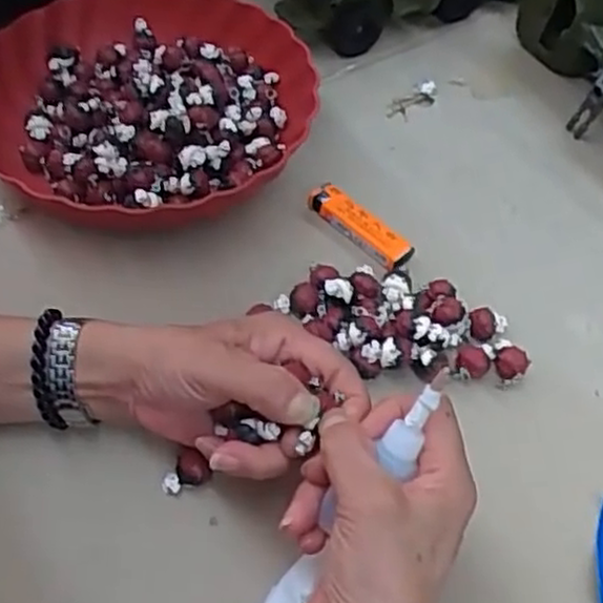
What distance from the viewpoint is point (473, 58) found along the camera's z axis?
2.171ft

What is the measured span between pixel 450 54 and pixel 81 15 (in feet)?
0.994

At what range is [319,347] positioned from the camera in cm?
38.8

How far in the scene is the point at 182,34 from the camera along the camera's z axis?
2.020ft

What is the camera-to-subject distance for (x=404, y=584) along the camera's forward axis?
312 mm

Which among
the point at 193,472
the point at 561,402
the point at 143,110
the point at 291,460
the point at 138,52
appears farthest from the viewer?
the point at 138,52

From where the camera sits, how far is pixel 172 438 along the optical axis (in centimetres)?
41.5

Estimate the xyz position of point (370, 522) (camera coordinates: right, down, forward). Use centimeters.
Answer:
(2.8, 9.0, 31.6)

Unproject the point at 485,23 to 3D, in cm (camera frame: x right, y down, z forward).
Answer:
(16.5, -24.9, 69.9)

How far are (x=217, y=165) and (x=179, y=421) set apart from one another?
0.200 meters

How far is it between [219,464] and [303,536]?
5.4 centimetres

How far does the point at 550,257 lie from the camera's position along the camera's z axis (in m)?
0.559

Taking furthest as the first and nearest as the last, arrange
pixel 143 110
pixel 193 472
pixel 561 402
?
pixel 143 110 > pixel 561 402 > pixel 193 472

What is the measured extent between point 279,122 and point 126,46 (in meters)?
0.141

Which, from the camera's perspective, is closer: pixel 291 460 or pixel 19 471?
pixel 291 460

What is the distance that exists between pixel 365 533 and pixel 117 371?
0.530ft

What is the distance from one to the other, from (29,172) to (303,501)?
32.0 cm

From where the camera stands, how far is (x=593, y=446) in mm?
464

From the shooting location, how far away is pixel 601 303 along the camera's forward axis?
531 millimetres

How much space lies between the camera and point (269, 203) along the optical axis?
0.552 m

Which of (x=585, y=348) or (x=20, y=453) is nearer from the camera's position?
(x=20, y=453)

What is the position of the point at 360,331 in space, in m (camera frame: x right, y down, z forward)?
(0.036, 0.018, 0.469)

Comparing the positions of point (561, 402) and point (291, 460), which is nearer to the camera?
point (291, 460)
